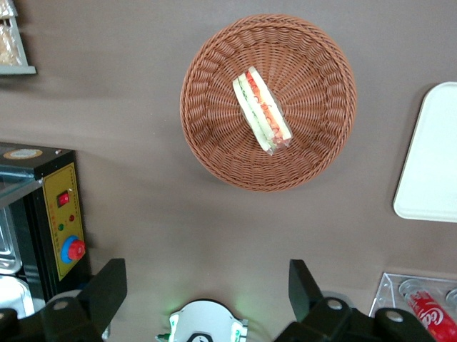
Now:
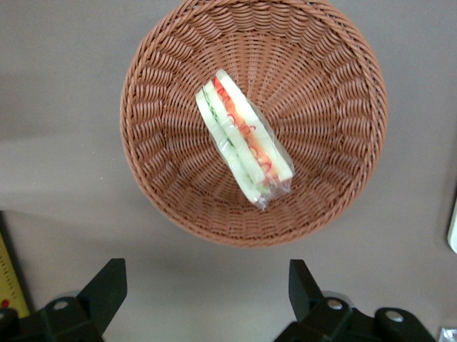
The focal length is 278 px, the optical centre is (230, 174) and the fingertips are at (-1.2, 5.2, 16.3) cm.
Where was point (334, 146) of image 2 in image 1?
[321, 127]
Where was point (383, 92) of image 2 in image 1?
[354, 93]
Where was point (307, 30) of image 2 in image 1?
[311, 48]
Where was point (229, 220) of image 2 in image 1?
[243, 172]
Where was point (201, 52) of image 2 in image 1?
[239, 53]
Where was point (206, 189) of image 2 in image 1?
[228, 149]
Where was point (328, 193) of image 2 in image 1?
[313, 159]
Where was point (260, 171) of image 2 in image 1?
[271, 132]
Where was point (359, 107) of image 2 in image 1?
[339, 102]
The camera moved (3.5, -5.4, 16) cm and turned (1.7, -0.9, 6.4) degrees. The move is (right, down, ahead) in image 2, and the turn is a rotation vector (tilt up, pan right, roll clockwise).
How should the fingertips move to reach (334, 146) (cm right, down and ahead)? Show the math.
In image 1: (321, 127)
Lens distortion: small
Corrected for the turn = (321, 127) rotated by (-1.7, 0.9, -6.4) degrees = (320, 125)
Parallax in y = 125 - 146 = -21 px
Pixels from centre = 125 - 174 = -49 px
Depth = (focal length · move down - pixels from centre · move ahead) / parallax = (278 · (-5.4) - (-49) · 16) / (-21) = (-1501.2 - (-784)) / (-21) = -717.2 / (-21) = 34.2 cm
Right of the camera = (x - centre x) · depth / focal length = (334 - 230) · 34.2 / 278 = 12.8 cm
Down from the camera = (y - centre y) · depth / focal length = (146 - 174) · 34.2 / 278 = -3.4 cm
From the fingertips = (right, down, depth) - fingertips = (12.8, -3.4, 34.2) - (-1.2, 5.2, 16.3) = (14.0, -8.6, 17.9) cm
Between the fingers? no
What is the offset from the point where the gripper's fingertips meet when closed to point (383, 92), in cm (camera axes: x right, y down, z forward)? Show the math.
In image 1: (354, 93)
Lens distortion: small
Corrected for the turn = (354, 93) rotated by (-1.7, 0.9, -6.4) degrees = (349, 88)
Parallax in x = 349 - 383 = -34 px
Pixels from centre = 349 - 230 = 119 px
Depth = (focal length · move right - pixels from centre · move ahead) / parallax = (278 · 3.5 - 119 · 16) / (-34) = (973 - 1904) / (-34) = -931 / (-34) = 27.4 cm
Right of the camera ≈ 15.2 cm
Down from the camera ≈ -8.2 cm
From the fingertips = (right, down, depth) - fingertips = (15.2, -8.2, 27.4) - (-1.2, 5.2, 16.3) = (16.4, -13.4, 11.1) cm
Between the fingers? no
